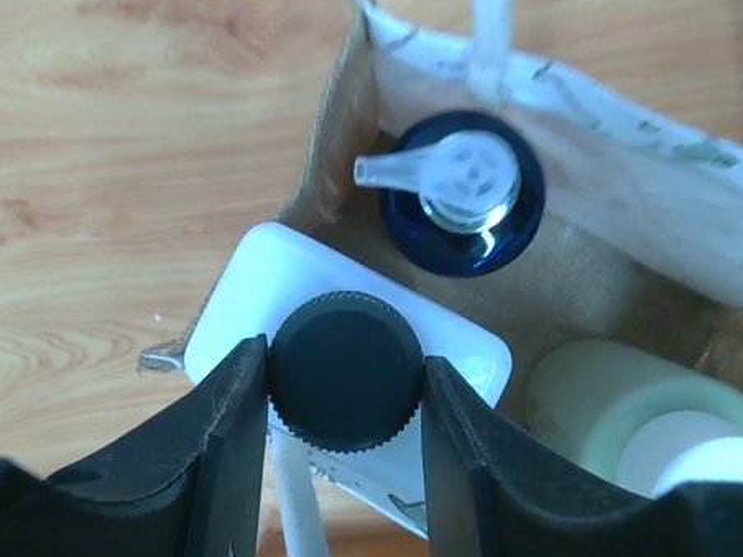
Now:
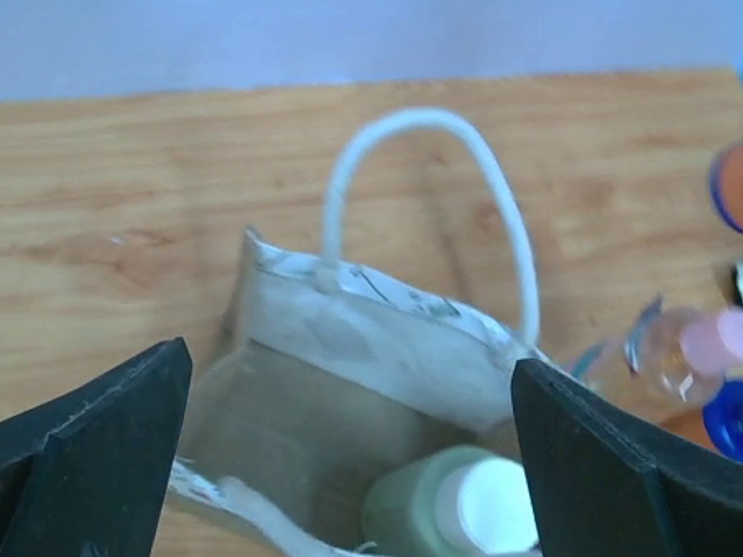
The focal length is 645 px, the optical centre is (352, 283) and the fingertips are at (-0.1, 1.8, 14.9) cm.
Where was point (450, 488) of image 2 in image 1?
[647, 454]
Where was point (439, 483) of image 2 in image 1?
[634, 430]
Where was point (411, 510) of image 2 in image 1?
[583, 453]
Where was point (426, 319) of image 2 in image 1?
[666, 161]
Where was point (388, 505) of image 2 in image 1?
[559, 422]
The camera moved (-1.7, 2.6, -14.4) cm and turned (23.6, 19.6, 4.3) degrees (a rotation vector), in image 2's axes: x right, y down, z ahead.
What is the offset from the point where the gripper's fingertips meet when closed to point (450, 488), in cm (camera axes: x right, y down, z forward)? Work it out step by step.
Same point in image 1: (647, 454)
Lens distortion: small
Corrected for the turn = (647, 454) rotated by (-23.6, -19.6, -4.3) degrees = (462, 738)
Parallax in y = 738 − 488 = 250 px
Pixels from centre = 738 − 283 = 455 px
Depth = (focal length × move down − pixels from centre × move ahead) / parallax = (645 × 2.6 − 455 × (-14.4)) / 250 = (1677 − (-6552)) / 250 = 8229 / 250 = 32.9 cm
Right of the camera = (x − centre x) × depth / focal length = (450 − 352) × 32.9 / 645 = 5.0 cm
Down from the camera = (y − centre y) × depth / focal length = (488 − 283) × 32.9 / 645 = 10.5 cm
Offset = (right, down, depth) − fingertips = (5.0, 10.5, 32.9) − (-0.1, 1.8, 14.9) = (5.1, 8.7, 18.0) cm
If I closed now, would that point be between the fingertips? no
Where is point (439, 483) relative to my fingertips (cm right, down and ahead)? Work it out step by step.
Same point in image 1: (634, 430)
Lens distortion: small
Corrected for the turn = (634, 430) rotated by (-23.6, -19.6, -4.3) degrees = (445, 711)
Parallax in y = 711 − 483 = 228 px
Pixels from centre = 711 − 283 = 428 px
Depth = (focal length × move down − pixels from centre × move ahead) / parallax = (645 × 2.6 − 428 × (-14.4)) / 228 = (1677 − (-6163.2)) / 228 = 7840.2 / 228 = 34.4 cm
Right of the camera = (x − centre x) × depth / focal length = (439 − 352) × 34.4 / 645 = 4.6 cm
Down from the camera = (y − centre y) × depth / focal length = (483 − 283) × 34.4 / 645 = 10.7 cm
Offset = (right, down, depth) − fingertips = (4.6, 10.7, 34.4) − (-0.1, 1.8, 14.9) = (4.7, 8.9, 19.5) cm
If I closed now, would that point be between the fingertips? no
